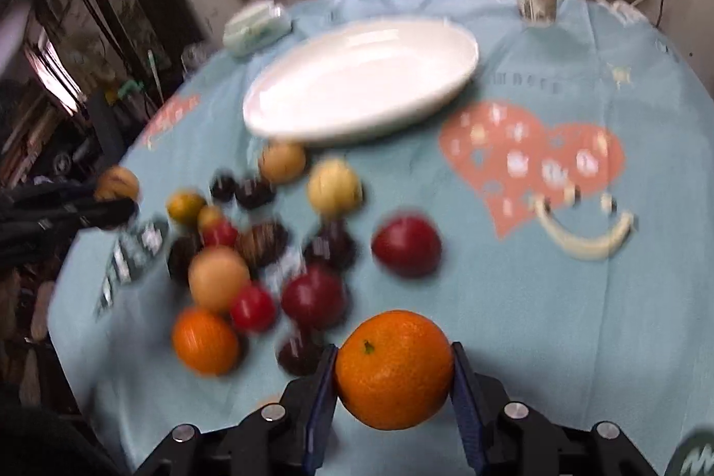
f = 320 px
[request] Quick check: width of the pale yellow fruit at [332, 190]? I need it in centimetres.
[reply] About 4 cm across.
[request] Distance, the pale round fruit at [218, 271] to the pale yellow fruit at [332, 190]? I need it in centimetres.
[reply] Roughly 9 cm in a straight line.
